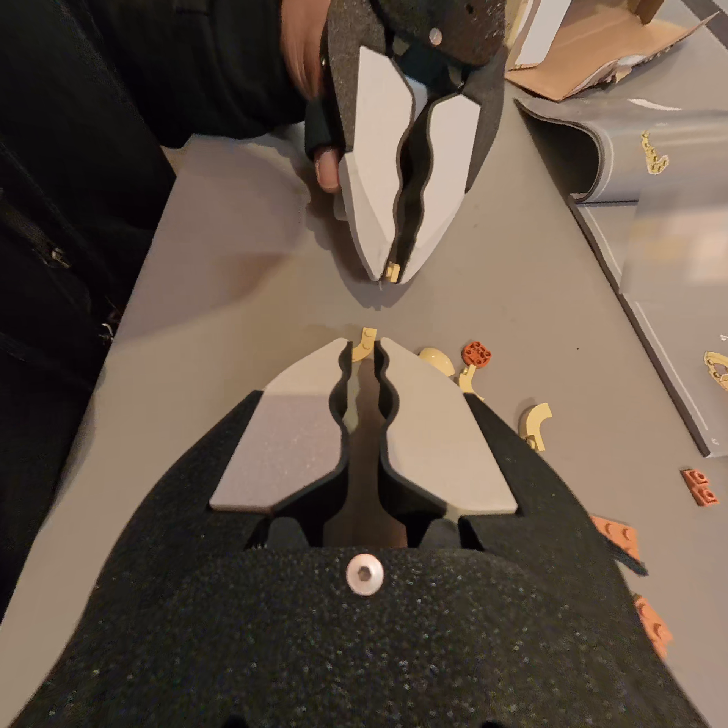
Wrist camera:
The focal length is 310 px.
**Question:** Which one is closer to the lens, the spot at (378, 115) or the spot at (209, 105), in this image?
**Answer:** the spot at (378, 115)

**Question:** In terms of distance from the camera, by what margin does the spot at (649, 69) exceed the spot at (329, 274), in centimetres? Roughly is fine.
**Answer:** 13cm

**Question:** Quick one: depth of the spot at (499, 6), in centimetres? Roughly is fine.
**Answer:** 14cm

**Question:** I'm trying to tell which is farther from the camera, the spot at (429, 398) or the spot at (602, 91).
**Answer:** the spot at (602, 91)

